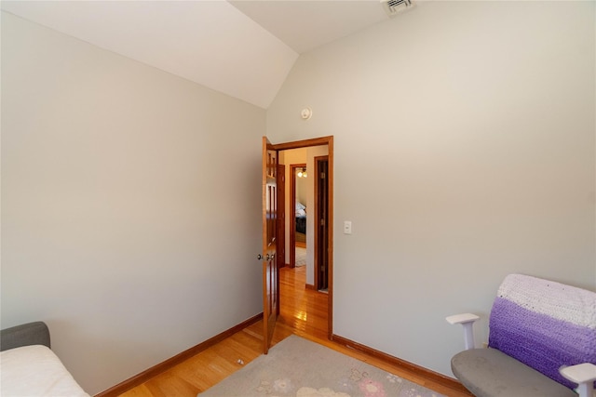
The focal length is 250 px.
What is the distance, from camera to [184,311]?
7.66 feet

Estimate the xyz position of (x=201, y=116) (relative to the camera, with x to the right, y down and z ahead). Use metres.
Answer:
(-0.93, -0.79, 2.45)

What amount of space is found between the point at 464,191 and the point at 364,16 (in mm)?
1678

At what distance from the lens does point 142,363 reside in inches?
80.5

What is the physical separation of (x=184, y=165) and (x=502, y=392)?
264 cm

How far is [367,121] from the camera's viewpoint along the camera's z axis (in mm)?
2350

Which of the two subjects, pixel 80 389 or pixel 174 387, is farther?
pixel 174 387

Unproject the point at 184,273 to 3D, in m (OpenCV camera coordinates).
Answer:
(-1.05, 0.70, 2.33)

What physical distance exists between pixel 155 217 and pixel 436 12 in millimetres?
2802

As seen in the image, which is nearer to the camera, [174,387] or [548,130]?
[548,130]

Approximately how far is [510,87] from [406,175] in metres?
0.87

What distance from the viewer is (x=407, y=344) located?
2.17 metres

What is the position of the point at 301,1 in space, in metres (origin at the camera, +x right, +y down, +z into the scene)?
(0.03, -1.56, 2.00)

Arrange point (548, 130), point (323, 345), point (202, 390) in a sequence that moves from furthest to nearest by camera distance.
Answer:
point (323, 345) → point (202, 390) → point (548, 130)

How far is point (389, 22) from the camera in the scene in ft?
7.23

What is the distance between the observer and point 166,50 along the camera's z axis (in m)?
2.04

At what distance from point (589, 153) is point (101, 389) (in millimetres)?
3567

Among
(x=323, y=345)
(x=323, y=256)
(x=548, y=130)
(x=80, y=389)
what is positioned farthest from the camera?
(x=323, y=256)

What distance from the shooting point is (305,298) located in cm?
370

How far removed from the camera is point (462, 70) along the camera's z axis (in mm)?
1879

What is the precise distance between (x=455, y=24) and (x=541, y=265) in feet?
5.92

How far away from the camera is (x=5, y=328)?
1455 millimetres

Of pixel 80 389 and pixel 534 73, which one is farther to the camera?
pixel 534 73
